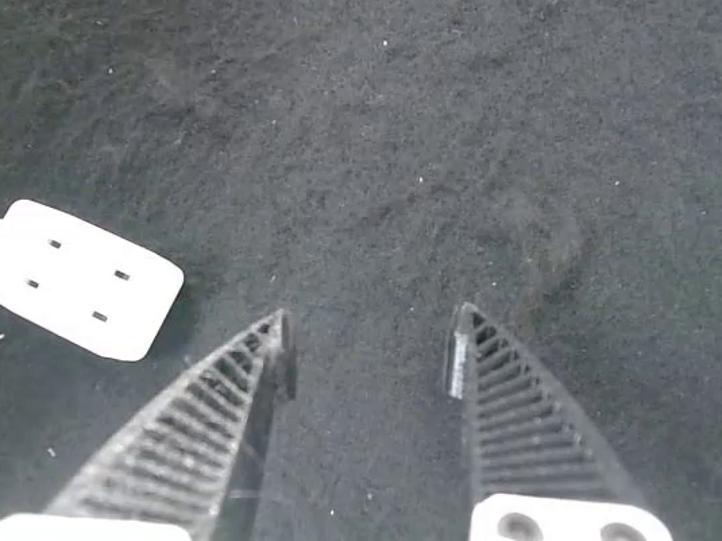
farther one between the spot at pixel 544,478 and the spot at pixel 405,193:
the spot at pixel 405,193
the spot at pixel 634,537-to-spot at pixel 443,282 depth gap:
0.101 m
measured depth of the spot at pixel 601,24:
0.191 m
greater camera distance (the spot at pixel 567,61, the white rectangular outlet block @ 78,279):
the spot at pixel 567,61
